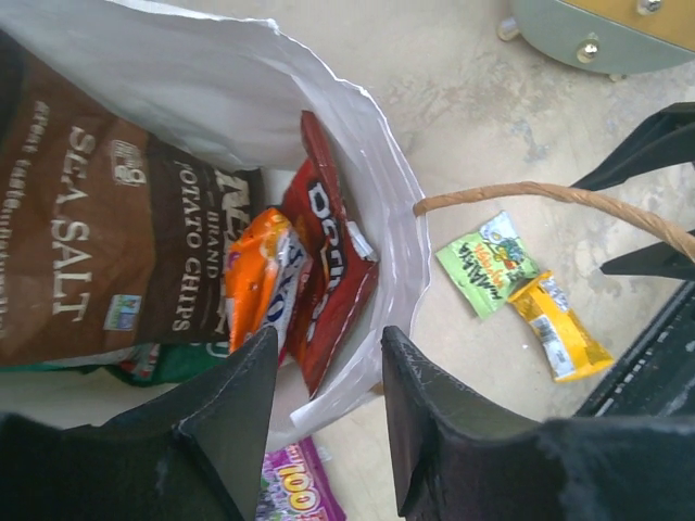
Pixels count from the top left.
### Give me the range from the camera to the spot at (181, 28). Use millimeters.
188

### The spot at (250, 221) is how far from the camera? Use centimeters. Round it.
38

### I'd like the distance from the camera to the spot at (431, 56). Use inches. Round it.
19

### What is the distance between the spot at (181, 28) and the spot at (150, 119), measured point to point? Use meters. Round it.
0.15

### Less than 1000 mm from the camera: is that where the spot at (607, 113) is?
yes

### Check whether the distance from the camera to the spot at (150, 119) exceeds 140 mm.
yes

